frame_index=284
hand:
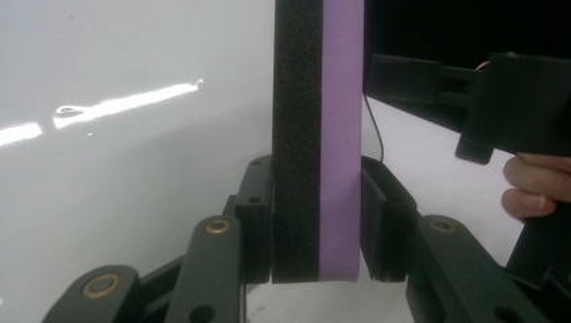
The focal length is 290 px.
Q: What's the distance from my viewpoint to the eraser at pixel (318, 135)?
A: 8.0 cm
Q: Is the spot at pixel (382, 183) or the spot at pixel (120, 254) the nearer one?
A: the spot at pixel (382, 183)
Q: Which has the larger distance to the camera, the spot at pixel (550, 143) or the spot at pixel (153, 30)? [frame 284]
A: the spot at pixel (153, 30)
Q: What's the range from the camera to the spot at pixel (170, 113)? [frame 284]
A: 18.2 cm
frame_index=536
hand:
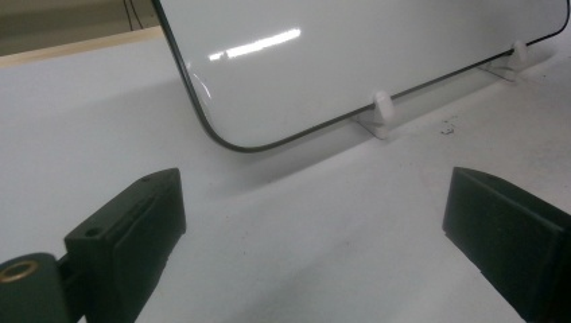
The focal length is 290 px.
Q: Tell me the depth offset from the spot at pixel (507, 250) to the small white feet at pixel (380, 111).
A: 13.6 cm
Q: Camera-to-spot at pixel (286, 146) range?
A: 22.1 cm
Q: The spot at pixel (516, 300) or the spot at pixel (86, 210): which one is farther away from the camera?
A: the spot at pixel (86, 210)
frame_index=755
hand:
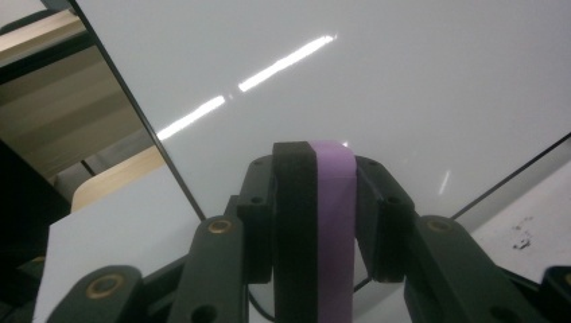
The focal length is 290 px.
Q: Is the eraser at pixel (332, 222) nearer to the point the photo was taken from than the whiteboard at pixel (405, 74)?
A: yes
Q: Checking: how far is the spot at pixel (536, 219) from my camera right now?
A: 20.9 cm
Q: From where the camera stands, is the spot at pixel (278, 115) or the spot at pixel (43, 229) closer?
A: the spot at pixel (278, 115)
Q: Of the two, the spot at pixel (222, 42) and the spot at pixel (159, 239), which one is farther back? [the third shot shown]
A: the spot at pixel (159, 239)
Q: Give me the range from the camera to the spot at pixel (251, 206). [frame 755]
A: 7.5 cm
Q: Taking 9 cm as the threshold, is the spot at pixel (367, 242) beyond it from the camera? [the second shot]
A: yes
